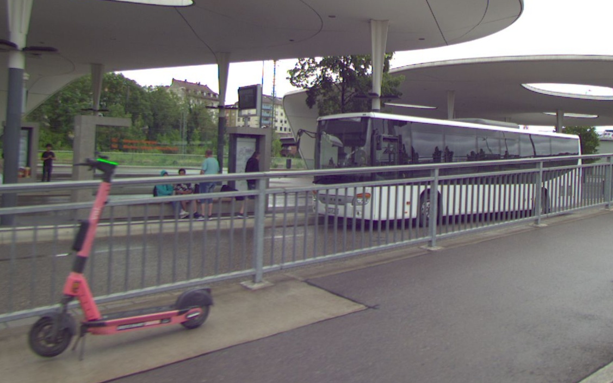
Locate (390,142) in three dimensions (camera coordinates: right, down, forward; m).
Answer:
(2.29, -1.26, 14.43)

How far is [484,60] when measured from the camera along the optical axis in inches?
1179

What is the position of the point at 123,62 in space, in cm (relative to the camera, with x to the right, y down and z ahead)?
(-1081, -739, 3226)

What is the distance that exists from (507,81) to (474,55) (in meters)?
4.09

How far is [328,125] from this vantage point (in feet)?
50.7

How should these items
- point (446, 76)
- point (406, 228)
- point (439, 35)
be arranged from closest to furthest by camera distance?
point (406, 228) < point (439, 35) < point (446, 76)

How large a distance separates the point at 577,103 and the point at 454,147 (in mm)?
34083

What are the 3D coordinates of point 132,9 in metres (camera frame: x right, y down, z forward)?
(-6.94, -7.03, 21.64)

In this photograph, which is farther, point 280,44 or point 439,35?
point 280,44

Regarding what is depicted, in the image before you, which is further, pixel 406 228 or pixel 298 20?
pixel 298 20

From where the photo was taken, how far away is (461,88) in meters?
38.0

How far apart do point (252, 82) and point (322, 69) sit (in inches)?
608

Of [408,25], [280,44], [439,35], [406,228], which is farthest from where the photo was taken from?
[280,44]

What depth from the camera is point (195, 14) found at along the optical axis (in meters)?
21.8

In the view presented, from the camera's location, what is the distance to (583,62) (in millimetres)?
28472

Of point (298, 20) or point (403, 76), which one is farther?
point (403, 76)

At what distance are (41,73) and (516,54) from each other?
3223 cm

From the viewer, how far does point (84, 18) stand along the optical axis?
22.3 meters

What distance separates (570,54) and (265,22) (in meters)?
17.6

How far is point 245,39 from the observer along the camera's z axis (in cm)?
2394

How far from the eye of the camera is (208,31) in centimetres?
2328

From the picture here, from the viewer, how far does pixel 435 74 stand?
112 ft

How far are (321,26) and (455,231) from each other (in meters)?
10.4
